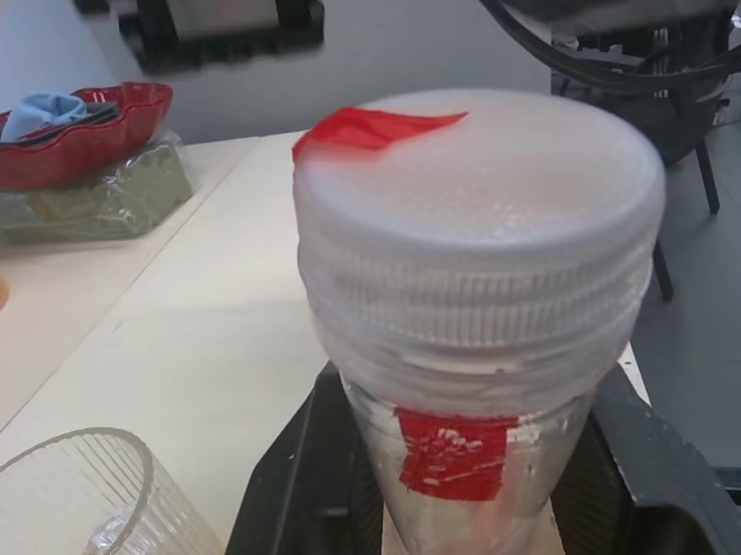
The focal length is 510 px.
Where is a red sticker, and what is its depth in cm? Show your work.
Position in the image: (456, 453)
Edge pixels: (408, 452), (503, 460)
Span in pixels = sqrt((503 - 408)^2 + (460 - 452)^2) = 95 px
True span: about 1.1 cm
Distance from the camera = focal length * true span / span in pixels = 510 * 1.1 / 95 = 5.9 cm
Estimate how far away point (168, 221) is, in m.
0.52
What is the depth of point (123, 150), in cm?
48.5
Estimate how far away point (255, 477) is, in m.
0.06
